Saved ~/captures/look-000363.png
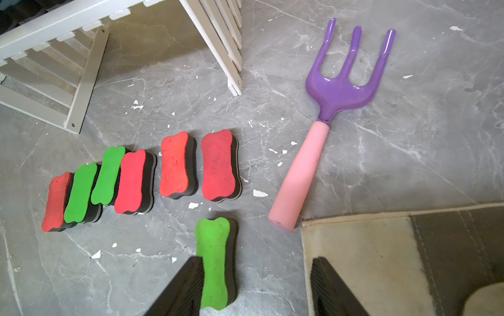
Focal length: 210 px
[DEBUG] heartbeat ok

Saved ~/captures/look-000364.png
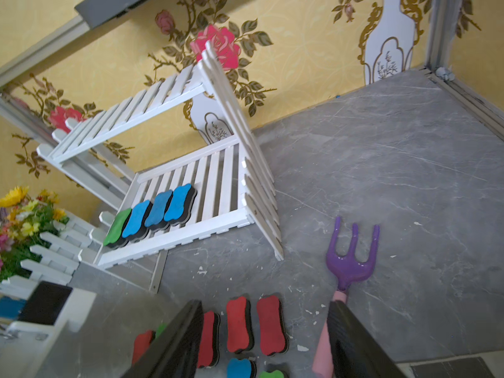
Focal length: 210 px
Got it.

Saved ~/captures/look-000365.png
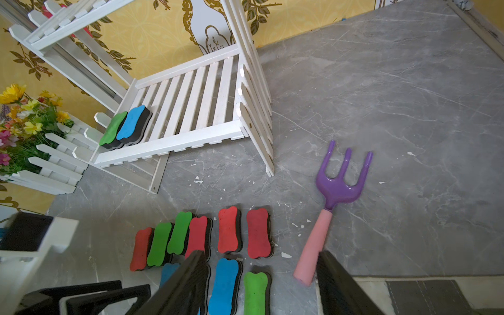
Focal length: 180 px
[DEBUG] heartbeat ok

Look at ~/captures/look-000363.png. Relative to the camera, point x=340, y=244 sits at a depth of 7.3 in.
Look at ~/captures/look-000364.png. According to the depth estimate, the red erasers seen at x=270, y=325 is 12.1 in from the camera.
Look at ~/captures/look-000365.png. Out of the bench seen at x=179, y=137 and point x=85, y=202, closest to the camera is the bench seen at x=179, y=137.
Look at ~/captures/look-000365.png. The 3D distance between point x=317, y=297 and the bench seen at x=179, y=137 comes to 11.0 in.
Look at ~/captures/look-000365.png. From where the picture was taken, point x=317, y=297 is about 9.3 in away.
